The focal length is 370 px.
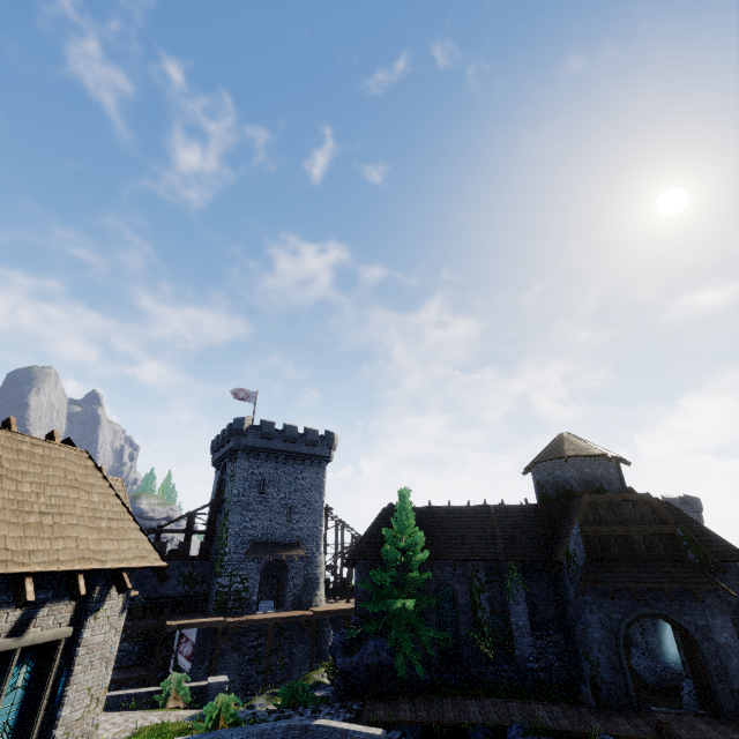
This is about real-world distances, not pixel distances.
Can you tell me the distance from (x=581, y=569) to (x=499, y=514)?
601cm

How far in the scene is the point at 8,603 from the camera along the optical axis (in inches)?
311

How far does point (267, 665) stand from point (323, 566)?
31.5 feet

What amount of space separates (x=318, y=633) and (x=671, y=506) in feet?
99.6

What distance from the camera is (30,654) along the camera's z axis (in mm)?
8328

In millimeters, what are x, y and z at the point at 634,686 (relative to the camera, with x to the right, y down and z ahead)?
(11778, 14087, 16422)

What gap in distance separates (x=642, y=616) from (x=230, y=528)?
100 feet

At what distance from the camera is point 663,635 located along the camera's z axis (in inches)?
913

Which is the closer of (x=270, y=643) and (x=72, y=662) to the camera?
(x=72, y=662)

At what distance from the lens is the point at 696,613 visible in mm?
16984

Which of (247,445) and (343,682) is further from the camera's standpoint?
(247,445)

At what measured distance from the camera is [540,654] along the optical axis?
19.7 metres

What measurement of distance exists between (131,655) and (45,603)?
1122 inches

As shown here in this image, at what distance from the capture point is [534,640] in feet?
65.6

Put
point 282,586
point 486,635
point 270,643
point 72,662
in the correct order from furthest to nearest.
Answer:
point 282,586 > point 270,643 > point 486,635 > point 72,662

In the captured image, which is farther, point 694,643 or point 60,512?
point 694,643

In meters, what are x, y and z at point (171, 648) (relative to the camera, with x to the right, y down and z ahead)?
(-16.30, 22.95, 30.41)

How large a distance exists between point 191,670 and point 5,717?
2607cm

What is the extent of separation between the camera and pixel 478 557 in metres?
22.0

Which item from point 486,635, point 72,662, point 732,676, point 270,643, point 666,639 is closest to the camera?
point 72,662

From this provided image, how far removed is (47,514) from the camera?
909cm

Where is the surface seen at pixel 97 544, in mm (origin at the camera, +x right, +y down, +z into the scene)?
(-7216, 4642, 9805)

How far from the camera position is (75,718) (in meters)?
8.80
